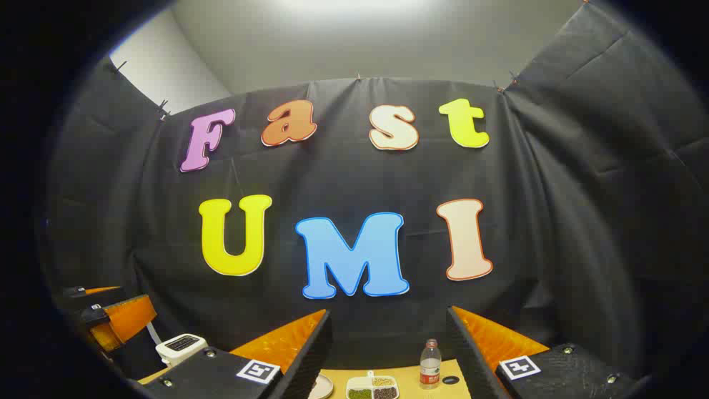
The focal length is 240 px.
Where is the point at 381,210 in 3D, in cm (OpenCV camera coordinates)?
(9.0, 4.2, 76.9)

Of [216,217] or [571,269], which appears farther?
[216,217]

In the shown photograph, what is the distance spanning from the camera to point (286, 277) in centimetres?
73.3

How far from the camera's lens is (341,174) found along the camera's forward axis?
2.667 feet

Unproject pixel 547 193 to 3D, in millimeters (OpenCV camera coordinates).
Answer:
(716, -45, 641)

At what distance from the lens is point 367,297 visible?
2.267 feet

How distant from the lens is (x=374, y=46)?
1719mm

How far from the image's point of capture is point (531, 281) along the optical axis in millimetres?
622

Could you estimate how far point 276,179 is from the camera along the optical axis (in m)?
0.804

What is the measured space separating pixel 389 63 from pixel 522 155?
1.630m

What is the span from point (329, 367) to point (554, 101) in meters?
1.549

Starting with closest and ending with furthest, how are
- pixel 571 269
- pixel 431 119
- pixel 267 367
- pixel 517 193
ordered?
pixel 267 367 → pixel 571 269 → pixel 517 193 → pixel 431 119

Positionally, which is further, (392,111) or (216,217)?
(392,111)

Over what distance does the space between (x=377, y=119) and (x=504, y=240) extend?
0.726 metres

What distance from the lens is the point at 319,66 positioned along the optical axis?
191.5 centimetres

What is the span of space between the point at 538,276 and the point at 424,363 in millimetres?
554

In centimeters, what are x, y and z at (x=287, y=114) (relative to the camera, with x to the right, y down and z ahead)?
(-29.6, -41.5, 91.1)

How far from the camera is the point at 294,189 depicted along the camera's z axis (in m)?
0.808

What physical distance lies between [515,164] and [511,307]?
0.654 meters

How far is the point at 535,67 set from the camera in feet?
2.366

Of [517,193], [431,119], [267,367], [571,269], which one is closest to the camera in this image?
[267,367]

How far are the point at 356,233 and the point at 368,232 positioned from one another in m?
0.041

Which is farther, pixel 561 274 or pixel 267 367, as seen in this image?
pixel 561 274
